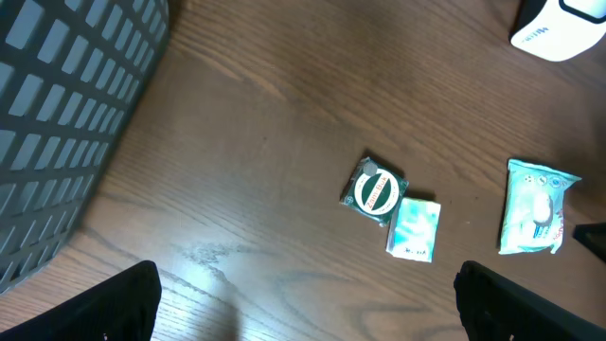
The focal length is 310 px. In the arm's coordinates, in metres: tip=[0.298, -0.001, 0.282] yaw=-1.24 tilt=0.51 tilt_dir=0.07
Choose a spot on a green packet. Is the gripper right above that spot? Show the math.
Green packet: pixel (373, 192)
Where the gripper would land: (270, 206)
Error right in the picture ~ 0.123 m
Error up in the picture ~ 0.019 m
Picture right, in the arm's axes = (cos(yaw), sin(yaw)) = (cos(-1.24), sin(-1.24)) = (0.325, -0.946)
Picture up, in the arm's axes = (-sin(yaw), cos(yaw)) = (0.946, 0.325)
Move = error right * picture right + error up * picture up = 0.123 * (0.325, -0.946) + 0.019 * (0.946, 0.325) = (0.058, -0.110) m
Target = tip + move = (0.298, -0.001) + (0.058, -0.110) = (0.356, -0.111) m
Length of the move = sqrt(0.058**2 + (-0.110)**2) = 0.124 m
Lined up (within 0.02 m)? 0.124 >= 0.02, so no
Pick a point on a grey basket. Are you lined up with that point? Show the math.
Grey basket: pixel (82, 46)
Where the gripper would land: (270, 206)
Error right in the picture ~ -0.139 m
Error up in the picture ~ 0.124 m
Picture right, in the arm's axes = (cos(yaw), sin(yaw)) = (cos(-1.24), sin(-1.24)) = (0.325, -0.946)
Picture up, in the arm's axes = (-sin(yaw), cos(yaw)) = (0.946, 0.325)
Move = error right * picture right + error up * picture up = -0.139 * (0.325, -0.946) + 0.124 * (0.946, 0.325) = (0.072, 0.172) m
Target = tip + move = (0.298, -0.001) + (0.072, 0.172) = (0.370, 0.171) m
Length of the move = sqrt(0.072**2 + 0.172**2) = 0.186 m
Lined up (within 0.02 m)? 0.186 >= 0.02, so no
